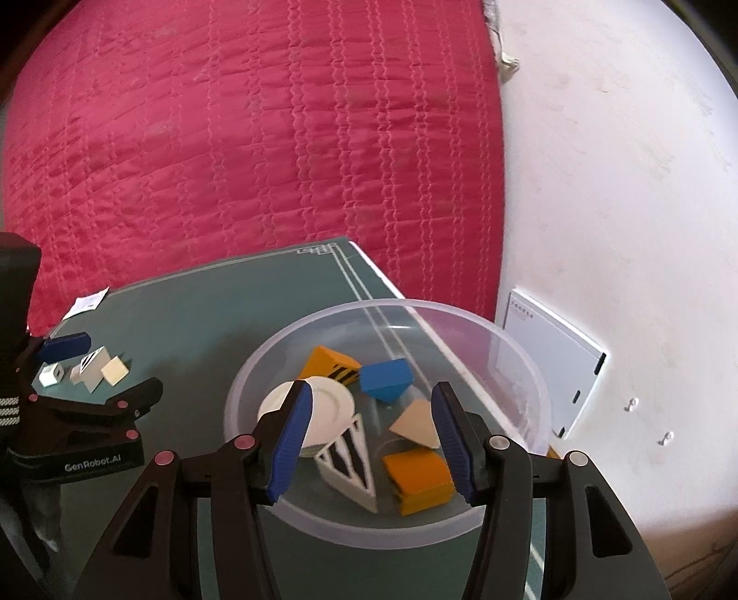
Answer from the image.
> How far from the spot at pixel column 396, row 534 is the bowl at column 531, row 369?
0.149 meters
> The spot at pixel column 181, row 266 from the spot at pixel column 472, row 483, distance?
0.733 meters
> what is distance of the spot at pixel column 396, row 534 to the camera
0.096 meters
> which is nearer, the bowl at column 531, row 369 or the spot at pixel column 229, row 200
The bowl at column 531, row 369
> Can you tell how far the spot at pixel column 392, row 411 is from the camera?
0.204 meters
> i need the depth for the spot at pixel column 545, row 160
0.580 meters
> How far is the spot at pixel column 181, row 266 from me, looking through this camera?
0.585 meters
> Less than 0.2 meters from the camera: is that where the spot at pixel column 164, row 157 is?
No
